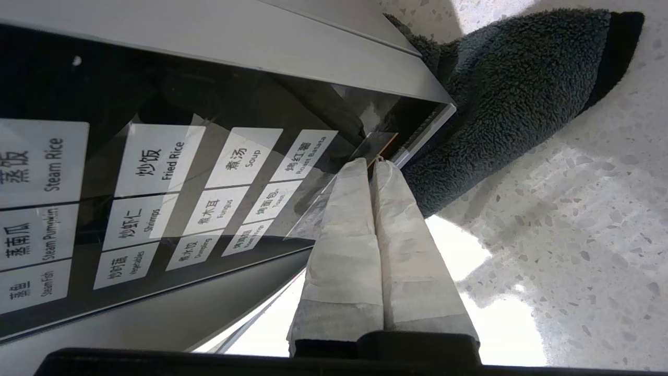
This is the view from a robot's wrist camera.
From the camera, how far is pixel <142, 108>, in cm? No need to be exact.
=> 6 centimeters
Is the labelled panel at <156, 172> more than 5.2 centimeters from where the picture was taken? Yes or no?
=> Yes
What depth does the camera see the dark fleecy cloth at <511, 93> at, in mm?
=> 118 millimeters
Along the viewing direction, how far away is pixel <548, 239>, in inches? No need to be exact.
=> 5 inches
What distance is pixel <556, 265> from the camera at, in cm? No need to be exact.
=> 13 centimeters
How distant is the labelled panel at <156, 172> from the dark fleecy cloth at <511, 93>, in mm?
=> 115 millimeters
